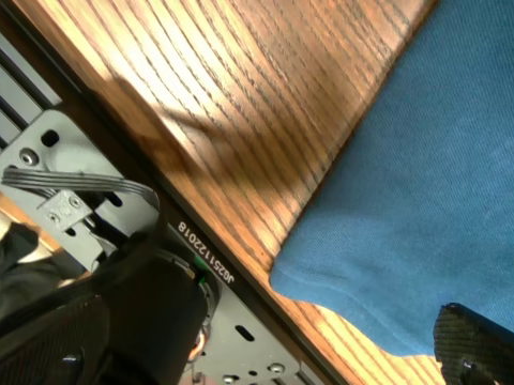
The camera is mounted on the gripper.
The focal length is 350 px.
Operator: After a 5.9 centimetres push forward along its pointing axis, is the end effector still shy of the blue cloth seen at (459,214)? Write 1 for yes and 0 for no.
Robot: 1
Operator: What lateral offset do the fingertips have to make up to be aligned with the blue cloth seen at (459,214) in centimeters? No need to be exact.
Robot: right by 9
